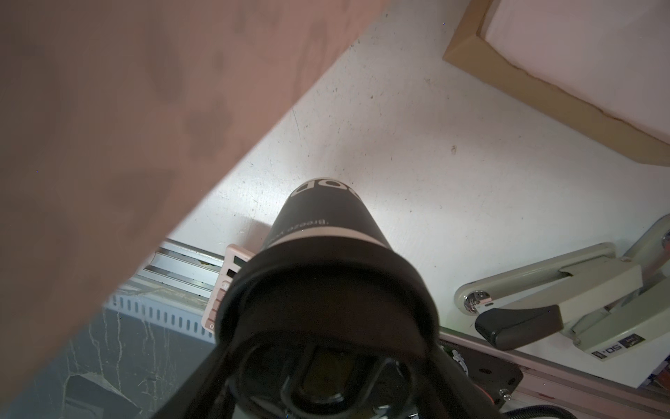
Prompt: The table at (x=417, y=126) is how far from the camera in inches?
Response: 8.9

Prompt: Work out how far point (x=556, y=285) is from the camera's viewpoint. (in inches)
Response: 9.0

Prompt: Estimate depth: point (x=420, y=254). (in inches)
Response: 10.4

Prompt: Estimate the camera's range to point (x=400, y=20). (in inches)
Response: 8.0

